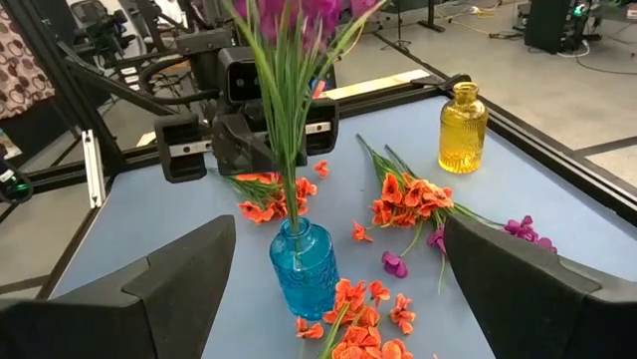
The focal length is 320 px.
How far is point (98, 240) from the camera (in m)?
0.512
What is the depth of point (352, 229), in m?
0.440
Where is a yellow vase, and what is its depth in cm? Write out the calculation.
Position in the image: (463, 116)
Edge pixels: (460, 173), (466, 81)
Apparent size = √((466 − 460)² + (173 − 81)²) = 92 px
True size ≈ 13.6 cm
Distance from the camera = focal length × true size / apparent size = 320 × 13.6 / 92 = 47.3 cm
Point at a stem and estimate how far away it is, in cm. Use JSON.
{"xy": [419, 227], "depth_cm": 41.4}
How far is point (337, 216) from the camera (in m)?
0.465
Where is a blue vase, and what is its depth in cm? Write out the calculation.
Position in the image: (302, 249)
Edge pixels: (277, 274), (335, 263)
Apparent size = √((335 − 277)² + (274 − 263)²) = 59 px
True size ≈ 5.8 cm
Distance from the camera = focal length × true size / apparent size = 320 × 5.8 / 59 = 31.5 cm
